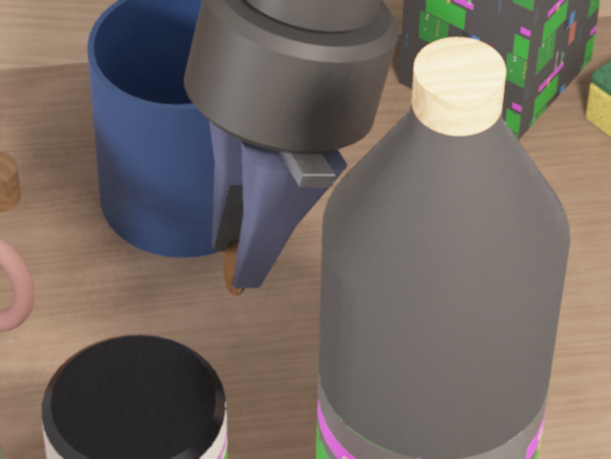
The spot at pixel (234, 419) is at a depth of 40.3 inches.
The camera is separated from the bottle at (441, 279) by 29.8 inches.
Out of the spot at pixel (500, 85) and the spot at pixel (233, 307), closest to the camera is the spot at pixel (500, 85).
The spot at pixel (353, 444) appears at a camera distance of 32.8 inches.
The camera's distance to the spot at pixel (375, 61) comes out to 33.7 inches.
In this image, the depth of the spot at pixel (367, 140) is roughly 45.1 inches.
